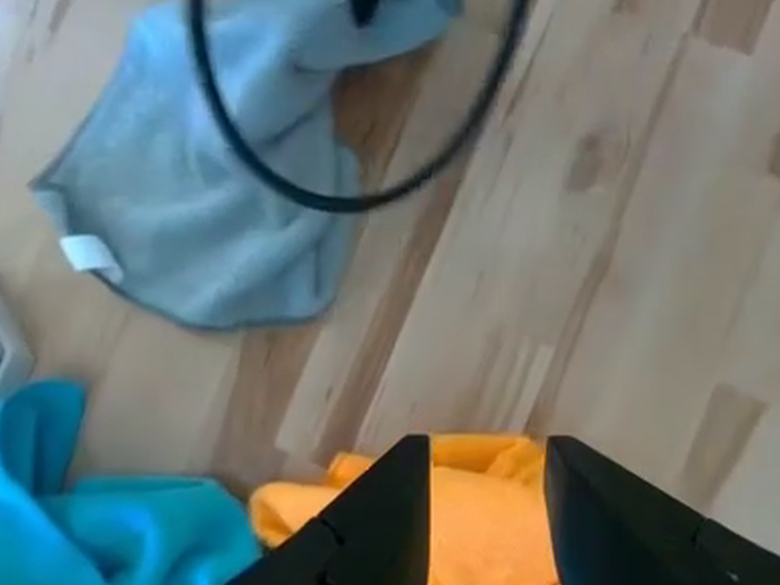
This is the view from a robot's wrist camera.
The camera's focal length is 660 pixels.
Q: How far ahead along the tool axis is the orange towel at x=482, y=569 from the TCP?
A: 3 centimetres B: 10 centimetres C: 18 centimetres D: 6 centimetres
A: C
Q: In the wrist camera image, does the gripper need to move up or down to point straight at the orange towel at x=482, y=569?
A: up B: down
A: B
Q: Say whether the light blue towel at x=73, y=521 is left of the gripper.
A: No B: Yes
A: B
